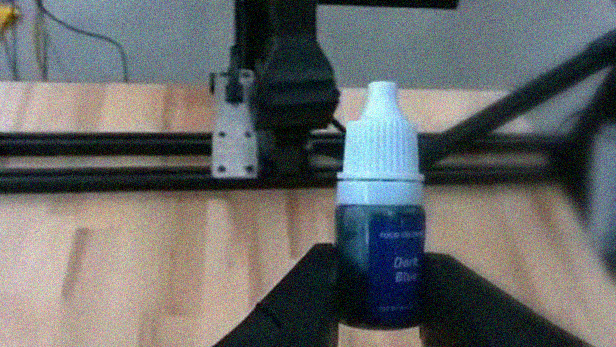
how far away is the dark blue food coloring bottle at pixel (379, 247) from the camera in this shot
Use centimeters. 9.4
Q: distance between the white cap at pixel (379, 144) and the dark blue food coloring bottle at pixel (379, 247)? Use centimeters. 2.0
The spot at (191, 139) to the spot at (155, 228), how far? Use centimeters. 11.9
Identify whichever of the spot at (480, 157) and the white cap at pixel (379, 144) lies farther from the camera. spot at (480, 157)
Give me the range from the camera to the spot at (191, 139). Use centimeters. 60.7
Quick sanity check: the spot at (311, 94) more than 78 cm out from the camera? No
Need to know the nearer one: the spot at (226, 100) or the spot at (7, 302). spot at (7, 302)
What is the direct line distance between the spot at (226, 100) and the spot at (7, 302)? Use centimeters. 32.5
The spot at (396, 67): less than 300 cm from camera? Yes
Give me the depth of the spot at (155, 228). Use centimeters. 54.4
